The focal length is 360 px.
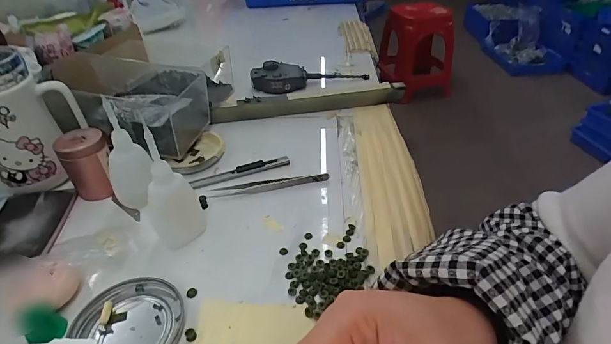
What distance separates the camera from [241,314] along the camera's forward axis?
0.901ft

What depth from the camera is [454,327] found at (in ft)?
0.565

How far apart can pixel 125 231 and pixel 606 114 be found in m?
2.000

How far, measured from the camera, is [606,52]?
198.8 cm

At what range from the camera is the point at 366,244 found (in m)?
0.322

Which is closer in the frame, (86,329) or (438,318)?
(438,318)

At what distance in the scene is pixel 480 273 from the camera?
0.188 metres

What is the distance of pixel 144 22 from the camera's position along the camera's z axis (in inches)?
34.47

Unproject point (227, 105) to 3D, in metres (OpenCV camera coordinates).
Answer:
(-0.105, -0.091, 0.489)

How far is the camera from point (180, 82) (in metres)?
0.453

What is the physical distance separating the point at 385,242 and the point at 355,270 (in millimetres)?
43

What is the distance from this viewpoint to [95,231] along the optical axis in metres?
0.338

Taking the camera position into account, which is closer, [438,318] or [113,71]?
[438,318]

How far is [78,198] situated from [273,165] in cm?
21.0

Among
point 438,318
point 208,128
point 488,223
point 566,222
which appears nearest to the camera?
point 438,318

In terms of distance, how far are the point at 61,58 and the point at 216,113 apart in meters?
0.233

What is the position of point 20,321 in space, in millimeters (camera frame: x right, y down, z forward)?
(-199, 104, 252)

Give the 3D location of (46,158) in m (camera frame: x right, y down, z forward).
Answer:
(-0.272, -0.014, 0.378)

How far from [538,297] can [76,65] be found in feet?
1.917

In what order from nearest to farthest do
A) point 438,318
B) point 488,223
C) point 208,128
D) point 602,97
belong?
1. point 438,318
2. point 488,223
3. point 208,128
4. point 602,97

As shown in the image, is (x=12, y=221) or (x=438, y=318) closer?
(x=438, y=318)

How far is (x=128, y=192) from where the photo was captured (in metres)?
0.360

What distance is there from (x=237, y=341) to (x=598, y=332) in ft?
0.730
